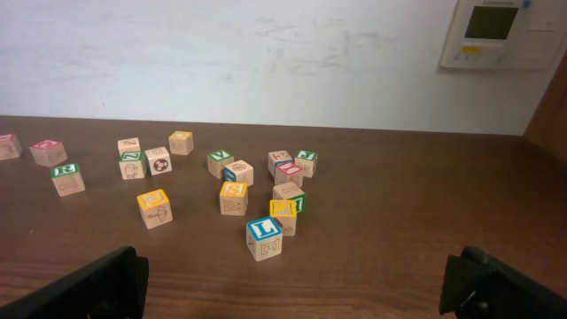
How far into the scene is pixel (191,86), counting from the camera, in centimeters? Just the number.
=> 58.5
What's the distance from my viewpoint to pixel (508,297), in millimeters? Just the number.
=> 68
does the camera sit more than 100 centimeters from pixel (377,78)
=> No.
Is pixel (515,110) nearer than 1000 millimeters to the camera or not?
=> Yes.
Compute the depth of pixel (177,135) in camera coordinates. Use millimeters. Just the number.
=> 491
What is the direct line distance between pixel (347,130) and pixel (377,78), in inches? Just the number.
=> 4.8
